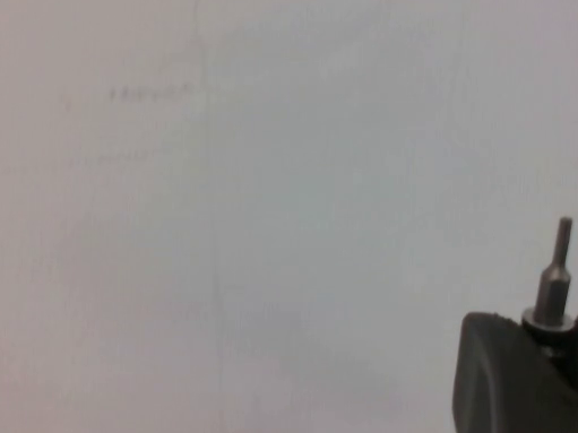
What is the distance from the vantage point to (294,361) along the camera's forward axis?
341mm

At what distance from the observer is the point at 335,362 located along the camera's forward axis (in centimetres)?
34.2

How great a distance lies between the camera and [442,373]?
34.8 cm

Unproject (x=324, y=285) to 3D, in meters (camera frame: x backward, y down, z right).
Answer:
(-0.341, 0.034, 0.017)

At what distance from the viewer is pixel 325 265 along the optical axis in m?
0.34

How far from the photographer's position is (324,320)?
0.34m

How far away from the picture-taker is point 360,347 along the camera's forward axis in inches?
13.53

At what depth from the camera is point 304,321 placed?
13.40 inches

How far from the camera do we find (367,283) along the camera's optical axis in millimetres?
342

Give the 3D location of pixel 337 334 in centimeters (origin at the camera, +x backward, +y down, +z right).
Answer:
(-34.2, 5.9, 2.4)

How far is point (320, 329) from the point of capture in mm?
341

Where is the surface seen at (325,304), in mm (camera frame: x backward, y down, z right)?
(-341, 44, 18)
